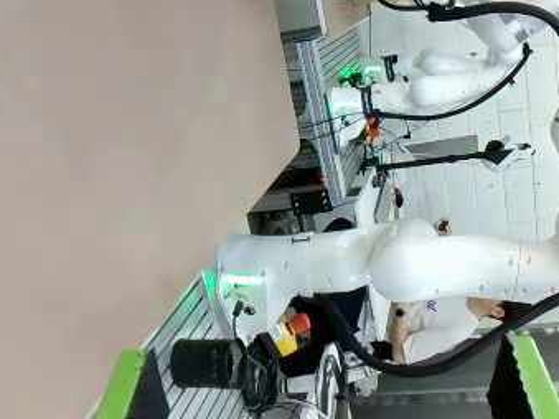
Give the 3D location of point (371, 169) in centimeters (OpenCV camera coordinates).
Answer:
(39.3, -17.2, 252.6)

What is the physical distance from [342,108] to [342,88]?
7.9cm

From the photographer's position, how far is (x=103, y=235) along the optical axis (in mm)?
542

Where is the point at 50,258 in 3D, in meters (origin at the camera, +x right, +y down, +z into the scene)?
(-0.190, 0.041, 0.469)

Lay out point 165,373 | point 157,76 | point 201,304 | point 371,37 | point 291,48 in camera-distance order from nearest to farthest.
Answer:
1. point 157,76
2. point 165,373
3. point 201,304
4. point 291,48
5. point 371,37

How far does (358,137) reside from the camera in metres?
2.29

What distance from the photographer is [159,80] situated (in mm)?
665

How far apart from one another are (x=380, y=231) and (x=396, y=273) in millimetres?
117

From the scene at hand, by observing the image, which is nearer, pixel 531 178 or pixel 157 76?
pixel 157 76

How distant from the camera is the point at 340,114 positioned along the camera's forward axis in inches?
82.55

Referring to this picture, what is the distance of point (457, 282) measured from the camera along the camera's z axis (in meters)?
0.94

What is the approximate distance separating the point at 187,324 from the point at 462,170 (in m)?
2.83

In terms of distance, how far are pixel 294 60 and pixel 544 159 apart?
1995 mm

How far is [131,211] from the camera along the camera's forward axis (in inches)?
23.40

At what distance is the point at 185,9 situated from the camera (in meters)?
0.74

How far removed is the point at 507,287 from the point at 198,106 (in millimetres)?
575

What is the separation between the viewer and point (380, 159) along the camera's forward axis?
253.1 cm

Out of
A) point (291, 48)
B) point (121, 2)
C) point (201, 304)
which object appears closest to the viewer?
point (121, 2)

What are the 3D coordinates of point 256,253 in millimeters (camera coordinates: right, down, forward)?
(-41, 78, 1064)

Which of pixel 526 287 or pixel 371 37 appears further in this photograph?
pixel 371 37

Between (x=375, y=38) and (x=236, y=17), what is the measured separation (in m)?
2.43

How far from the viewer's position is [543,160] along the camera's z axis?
10.786 ft

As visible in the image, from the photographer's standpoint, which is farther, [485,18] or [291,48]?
[291,48]
